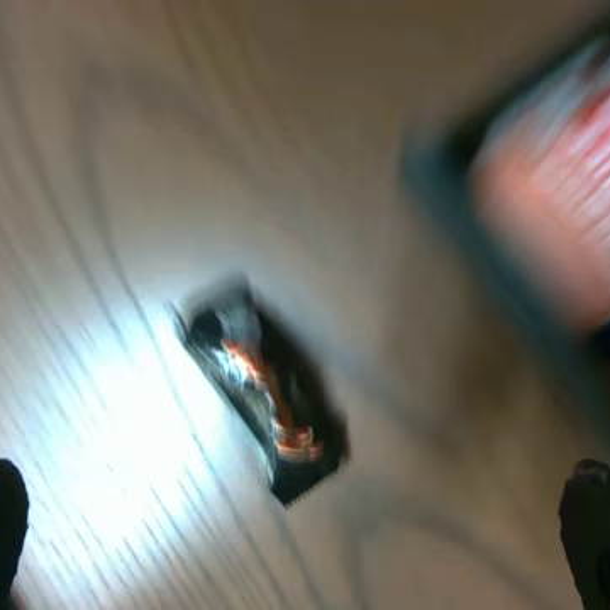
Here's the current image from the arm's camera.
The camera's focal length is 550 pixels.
the dark packet_width: 1.4 in
lens-to-dark packet distance: 7.9 in
the dark packet span: 3.4 in
